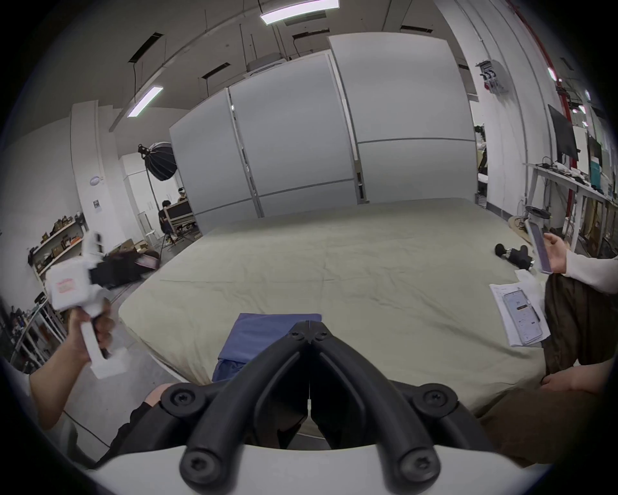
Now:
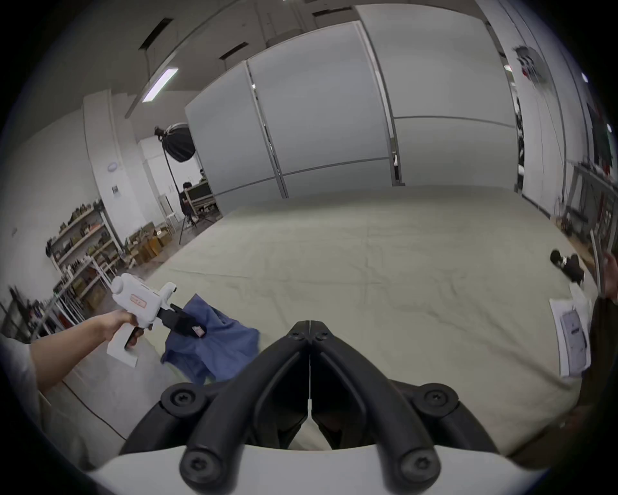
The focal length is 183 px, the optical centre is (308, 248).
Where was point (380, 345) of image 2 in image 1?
[333, 322]
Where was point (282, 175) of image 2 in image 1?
[258, 196]
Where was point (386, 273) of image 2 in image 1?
[339, 272]
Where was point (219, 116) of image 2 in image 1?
[202, 139]
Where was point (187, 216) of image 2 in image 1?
[166, 234]
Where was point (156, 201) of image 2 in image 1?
[136, 218]
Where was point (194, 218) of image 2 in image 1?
[173, 237]
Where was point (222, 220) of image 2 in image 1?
[204, 238]
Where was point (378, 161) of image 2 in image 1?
[344, 183]
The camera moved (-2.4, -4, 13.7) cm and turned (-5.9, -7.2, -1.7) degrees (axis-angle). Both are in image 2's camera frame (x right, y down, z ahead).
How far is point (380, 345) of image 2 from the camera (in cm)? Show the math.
Same point in image 1: (333, 322)
Lens distortion: too large to triangulate
Depth: about 28.9 cm
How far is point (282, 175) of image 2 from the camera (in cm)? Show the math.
Same point in image 1: (258, 196)
Lens distortion: small
With the camera's turn undone = (258, 196) rotated by (5.9, 7.2, 1.7) degrees = (283, 175)
Disparity in x = 283 - 282 = 1 px, too small to triangulate
Depth: about 159.4 cm
